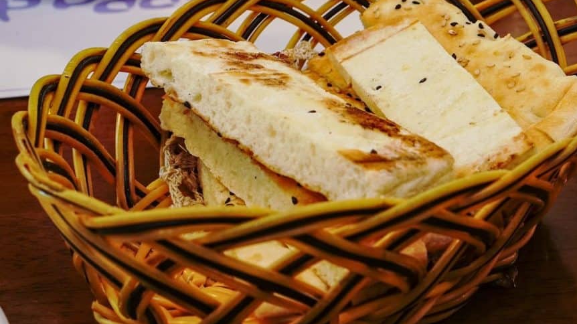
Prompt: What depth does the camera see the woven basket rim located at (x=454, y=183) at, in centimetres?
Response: roughly 33.5 cm

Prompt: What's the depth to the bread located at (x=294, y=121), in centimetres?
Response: roughly 39.6 cm

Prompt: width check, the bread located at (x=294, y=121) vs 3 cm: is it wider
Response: yes

